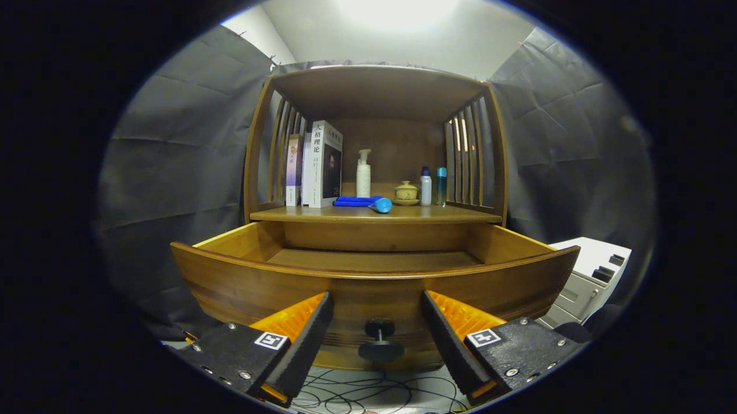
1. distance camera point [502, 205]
13.0 inches.
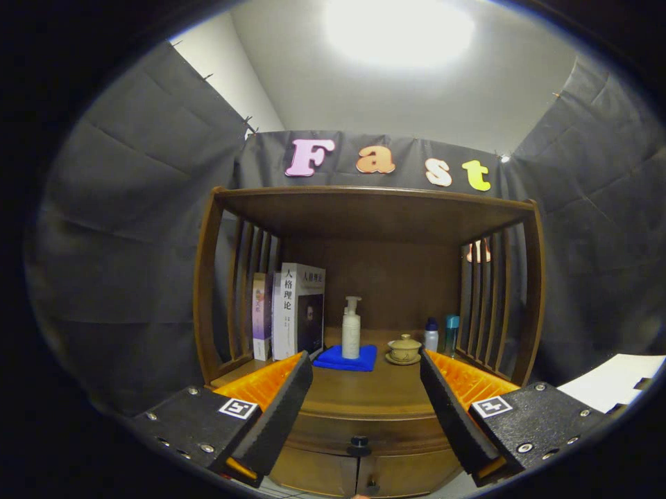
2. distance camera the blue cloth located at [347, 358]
18.5 inches.
